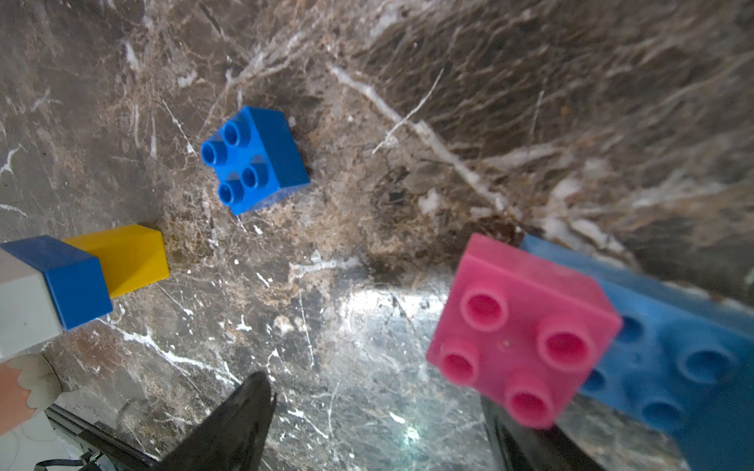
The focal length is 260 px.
Input: If the photo were cut along a vertical line running between the red lego block at (530,324) and the small blue brick at (72,269), which piece would hold the small blue brick at (72,269), the right or left one?
A. left
B. right
Output: A
Input: Stitching this image onto the left end of a panorama, would the studded blue brick at (252,156) sit nearer the stitch line than the far edge?
A. yes
B. no
Output: B
Input: From the camera's viewpoint, should the studded blue brick at (252,156) be moved left or right to close the sideways gap to the small blue brick at (72,269)?
A. right
B. left
Output: B
Input: If you were aiming the camera, would you swing it right or left to put the red lego block at (530,324) dead centre?
A. left
B. right
Output: B
Input: If a fog effect that thickens with distance were added to this image, which of the small blue brick at (72,269) or the red lego block at (530,324) would look more washed out?
A. the red lego block
B. the small blue brick
Output: B
Input: Is it correct to say that the studded blue brick at (252,156) sits farther from the camera than the red lego block at (530,324)?
A. yes
B. no
Output: A
